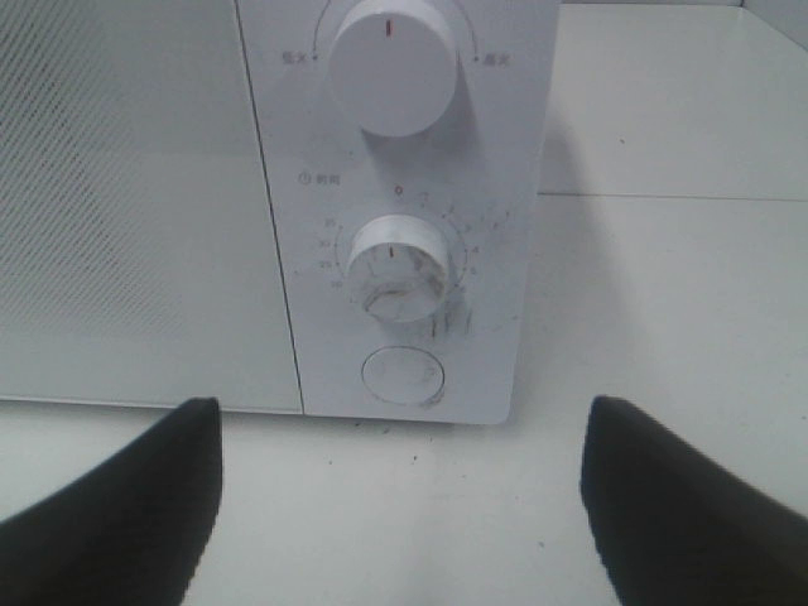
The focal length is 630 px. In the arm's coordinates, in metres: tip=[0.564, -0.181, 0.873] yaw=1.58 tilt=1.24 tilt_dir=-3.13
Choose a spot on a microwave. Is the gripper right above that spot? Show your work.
Microwave: pixel (504, 190)
Spot straight below the gripper: below the picture
Offset right in the picture ≈ 0.036 m
Offset up in the picture ≈ 0.112 m
Picture right, in the arm's axes = (cos(yaw), sin(yaw)) = (cos(1.58), sin(1.58)) = (-0.009, 1.000)
Picture up, in the arm's axes = (-sin(yaw), cos(yaw)) = (-1.000, -0.009)
Move = offset right * picture right + offset up * picture up = 0.036 * (-0.009, 1.000) + 0.112 * (-1.000, -0.009) = (-0.112, 0.035) m
Target = tip + move = (0.564, -0.181) + (-0.112, 0.035) = (0.452, -0.146) m
Distance to move = sqrt((-0.112)^2 + 0.035^2) = 0.117 m
Lined up (within 0.02 m)? 0.117 >= 0.02, so no
